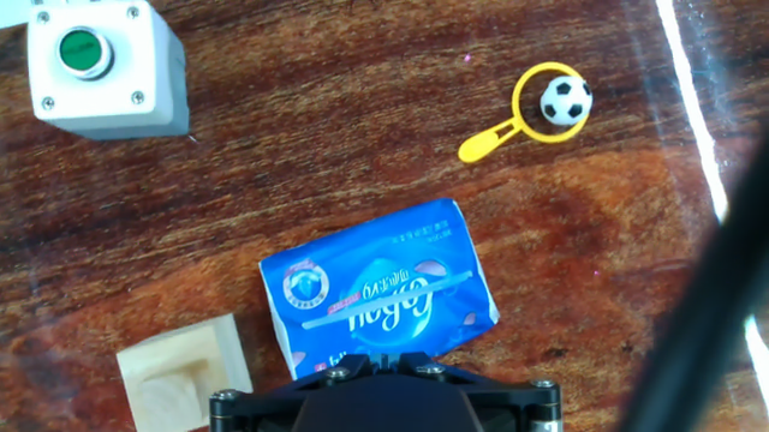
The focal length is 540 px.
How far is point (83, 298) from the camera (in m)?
0.393
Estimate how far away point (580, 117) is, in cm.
39.7
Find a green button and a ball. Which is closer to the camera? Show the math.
Green button: at (81, 47), depth ≈ 31.8 cm
Ball: at (567, 96), depth ≈ 38.7 cm
Compare the depths: 31.8 < 38.7
Answer: green button
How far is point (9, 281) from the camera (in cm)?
39.0
